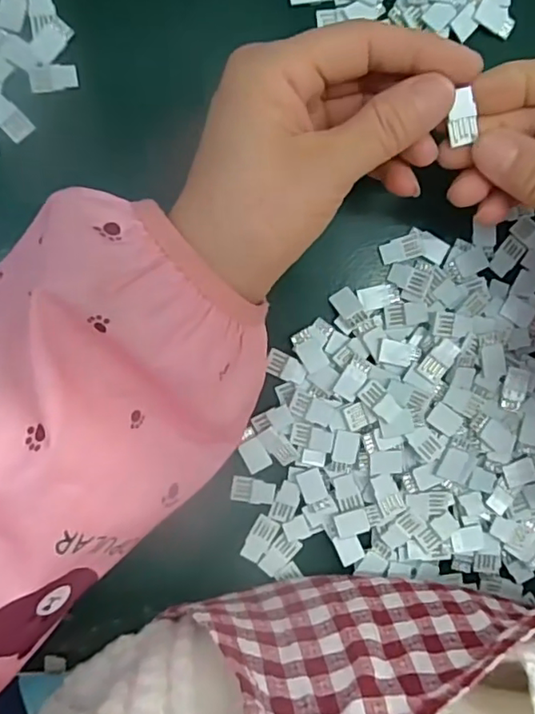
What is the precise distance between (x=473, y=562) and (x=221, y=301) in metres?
0.183

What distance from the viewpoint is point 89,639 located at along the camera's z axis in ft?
0.950

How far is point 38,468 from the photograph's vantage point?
0.641ft

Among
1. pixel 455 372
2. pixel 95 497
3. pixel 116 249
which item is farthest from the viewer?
pixel 455 372

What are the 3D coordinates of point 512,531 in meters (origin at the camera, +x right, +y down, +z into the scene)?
(0.117, 0.083, 0.271)

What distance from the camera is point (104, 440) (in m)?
0.214

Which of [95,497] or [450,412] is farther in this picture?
[450,412]

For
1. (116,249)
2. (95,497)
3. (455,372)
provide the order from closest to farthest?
(116,249) < (95,497) < (455,372)

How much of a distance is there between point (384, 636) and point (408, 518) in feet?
0.194

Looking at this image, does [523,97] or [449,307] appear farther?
[449,307]

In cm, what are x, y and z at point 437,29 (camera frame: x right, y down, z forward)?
(8.2, -15.9, 26.2)

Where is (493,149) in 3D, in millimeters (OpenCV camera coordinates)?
(87, -80, 208)

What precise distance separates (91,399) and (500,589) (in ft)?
0.704

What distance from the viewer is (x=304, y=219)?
20.4cm

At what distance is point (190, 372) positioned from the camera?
205 millimetres

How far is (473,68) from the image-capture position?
0.657 feet

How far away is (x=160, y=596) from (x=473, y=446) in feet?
0.539

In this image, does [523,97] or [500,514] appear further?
[500,514]

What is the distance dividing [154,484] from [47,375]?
0.069 metres

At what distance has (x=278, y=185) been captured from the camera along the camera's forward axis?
19.3 centimetres

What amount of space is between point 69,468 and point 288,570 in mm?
130

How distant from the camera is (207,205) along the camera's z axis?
0.658 ft

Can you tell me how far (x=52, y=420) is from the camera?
0.632ft
